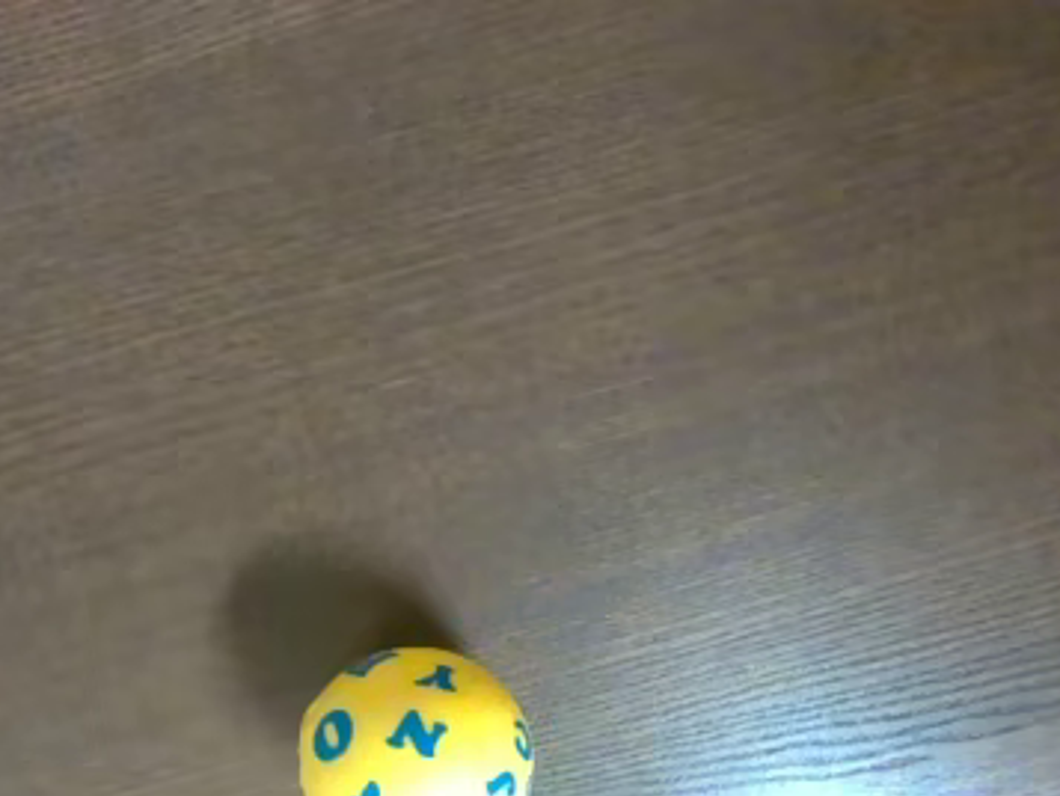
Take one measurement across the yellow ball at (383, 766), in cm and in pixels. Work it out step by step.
Real span ≈ 6.1 cm
Edges: (301, 766), (530, 766)
Apparent span = 530 − 301 = 229 px
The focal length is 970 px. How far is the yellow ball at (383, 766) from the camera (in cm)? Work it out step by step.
Depth = focal length × real span / apparent span = 970 × 6.1 / 229 = 25.8 cm
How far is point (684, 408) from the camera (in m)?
0.303
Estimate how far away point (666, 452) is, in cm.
30.4
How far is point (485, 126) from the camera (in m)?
0.288
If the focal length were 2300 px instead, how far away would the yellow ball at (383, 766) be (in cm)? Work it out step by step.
Depth = focal length × real span / apparent span = 2300 × 6.1 / 229 = 61.3 cm
